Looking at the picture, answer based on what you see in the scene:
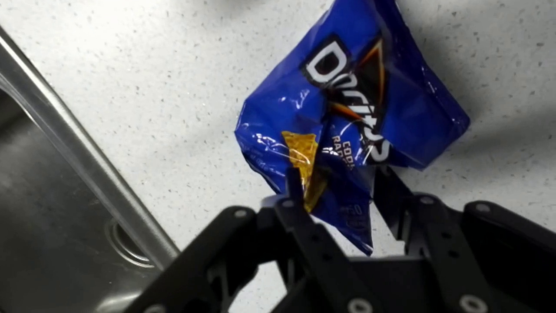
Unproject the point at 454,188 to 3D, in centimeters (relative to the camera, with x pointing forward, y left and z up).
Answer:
(22.7, -12.4, -2.6)

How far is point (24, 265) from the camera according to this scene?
0.560 meters

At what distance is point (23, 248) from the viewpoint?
0.566m

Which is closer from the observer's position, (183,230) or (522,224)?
(522,224)

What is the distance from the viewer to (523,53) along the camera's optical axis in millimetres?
180

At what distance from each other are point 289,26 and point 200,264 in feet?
0.522

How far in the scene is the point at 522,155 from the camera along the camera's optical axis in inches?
8.11

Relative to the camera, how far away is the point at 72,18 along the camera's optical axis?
0.763 feet

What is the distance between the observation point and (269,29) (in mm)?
205

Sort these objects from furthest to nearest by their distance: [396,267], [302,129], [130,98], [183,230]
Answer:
1. [183,230]
2. [130,98]
3. [302,129]
4. [396,267]

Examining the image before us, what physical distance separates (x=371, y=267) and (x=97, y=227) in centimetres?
59.0

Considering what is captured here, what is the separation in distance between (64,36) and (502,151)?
32.4cm

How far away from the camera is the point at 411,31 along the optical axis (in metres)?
0.187

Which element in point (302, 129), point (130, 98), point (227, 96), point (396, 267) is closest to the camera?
point (396, 267)

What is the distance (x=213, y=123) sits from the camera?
247 millimetres

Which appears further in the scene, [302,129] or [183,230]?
[183,230]

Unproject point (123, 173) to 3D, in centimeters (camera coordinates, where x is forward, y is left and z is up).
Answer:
(29.4, 14.6, -1.9)

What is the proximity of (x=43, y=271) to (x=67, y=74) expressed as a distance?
498 millimetres

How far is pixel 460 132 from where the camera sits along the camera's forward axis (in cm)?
16.3

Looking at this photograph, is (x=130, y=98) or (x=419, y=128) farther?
(x=130, y=98)

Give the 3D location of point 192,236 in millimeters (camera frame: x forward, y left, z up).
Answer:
(313, 87, -82)

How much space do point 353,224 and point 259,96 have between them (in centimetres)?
9.7

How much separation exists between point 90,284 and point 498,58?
71.9cm
